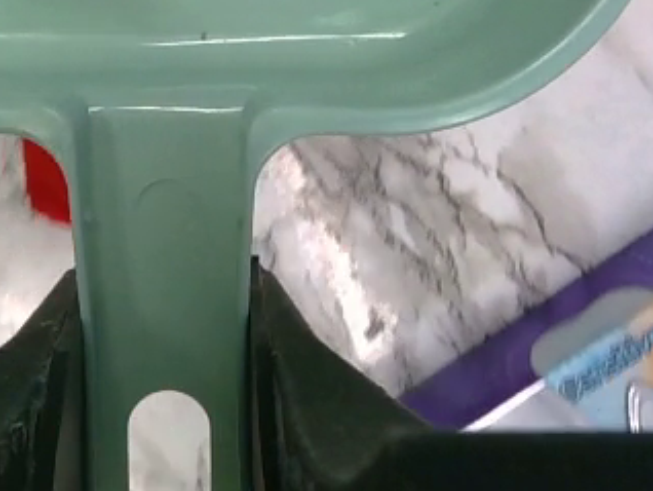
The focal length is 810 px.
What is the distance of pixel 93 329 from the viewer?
11.4 centimetres

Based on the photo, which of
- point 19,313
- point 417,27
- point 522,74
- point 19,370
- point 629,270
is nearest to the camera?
point 19,370

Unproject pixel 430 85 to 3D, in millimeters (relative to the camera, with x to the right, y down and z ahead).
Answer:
(15, -24, 122)

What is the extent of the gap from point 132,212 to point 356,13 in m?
0.056

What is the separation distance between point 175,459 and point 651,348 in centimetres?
16.9

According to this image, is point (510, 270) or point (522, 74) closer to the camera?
point (522, 74)

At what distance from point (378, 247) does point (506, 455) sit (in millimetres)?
263

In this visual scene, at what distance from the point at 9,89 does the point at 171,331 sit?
4.3cm

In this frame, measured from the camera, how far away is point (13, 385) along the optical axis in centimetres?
9.0

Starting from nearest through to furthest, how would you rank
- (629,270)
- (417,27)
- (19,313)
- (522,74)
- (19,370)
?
(19,370) < (522,74) < (417,27) < (19,313) < (629,270)

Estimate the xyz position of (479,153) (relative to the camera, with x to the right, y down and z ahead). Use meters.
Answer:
(0.054, -0.034, 0.299)

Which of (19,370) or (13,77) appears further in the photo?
(13,77)

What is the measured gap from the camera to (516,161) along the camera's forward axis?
0.303 m

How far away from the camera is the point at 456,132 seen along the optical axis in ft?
0.971

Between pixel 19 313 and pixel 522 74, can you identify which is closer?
pixel 522 74

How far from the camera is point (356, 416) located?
8.6 centimetres

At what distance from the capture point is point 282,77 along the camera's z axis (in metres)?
0.132

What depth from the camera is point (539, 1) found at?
0.132 meters

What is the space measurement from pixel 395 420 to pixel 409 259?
21.9 centimetres

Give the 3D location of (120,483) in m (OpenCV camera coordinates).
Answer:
(-0.030, 0.035, 0.117)

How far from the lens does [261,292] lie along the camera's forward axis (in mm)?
132

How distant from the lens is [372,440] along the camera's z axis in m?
0.079

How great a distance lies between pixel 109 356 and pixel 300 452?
0.054 meters
